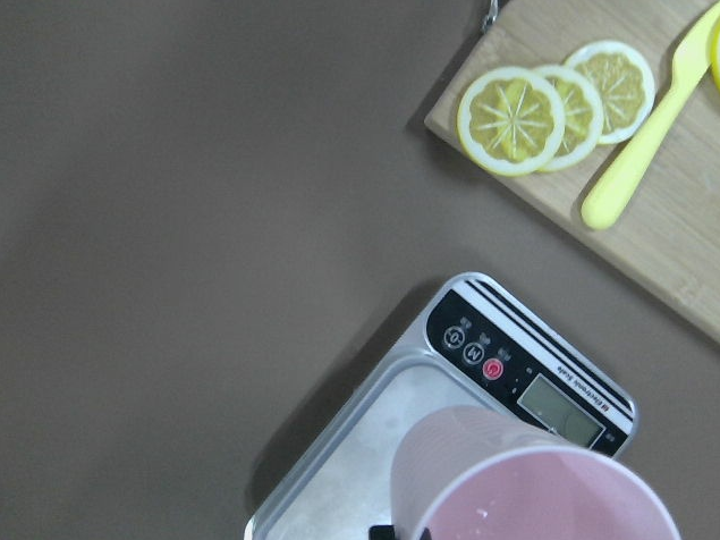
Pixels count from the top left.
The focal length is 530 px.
Let me know whether the surface at (84, 239) is farther from the camera than 14 centimeters.
[A] No
[B] Yes
[B]
Estimate depth: the surface at (497, 190).
[A] 9.2 centimeters
[B] 31.3 centimeters
[C] 17.0 centimeters
[B]
So is the surface at (633, 177) further from the camera than 70 centimeters, would you say?
[A] No
[B] Yes
[A]
How far is it from the surface at (290, 418) over to the surface at (633, 177)?
[A] 43.2 centimeters
[B] 23.9 centimeters
[B]
Please report the distance between the lens and the surface at (417, 51).
[A] 30.2 centimeters
[B] 14.1 centimeters
[A]
What's the distance from my viewpoint to the surface at (290, 418)?
[A] 49.9 centimeters
[B] 31.1 centimeters
[B]
How far is the surface at (687, 271) from where the picture was taken?
[A] 31.3 centimeters
[B] 48.7 centimeters
[A]
How far is the surface at (371, 81) from me, looking through this camera?
[A] 62.3 centimeters
[B] 30.0 centimeters
[B]
